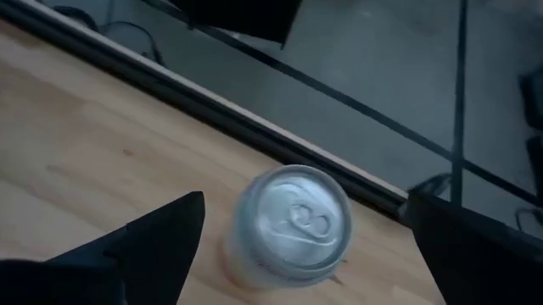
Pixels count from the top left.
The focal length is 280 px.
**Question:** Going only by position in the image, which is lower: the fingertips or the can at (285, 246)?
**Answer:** the can at (285, 246)

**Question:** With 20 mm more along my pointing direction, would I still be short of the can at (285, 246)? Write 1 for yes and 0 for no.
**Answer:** 0

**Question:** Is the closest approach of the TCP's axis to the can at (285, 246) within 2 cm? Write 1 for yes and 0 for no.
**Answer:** 0

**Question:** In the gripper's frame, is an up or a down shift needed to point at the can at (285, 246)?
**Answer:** down

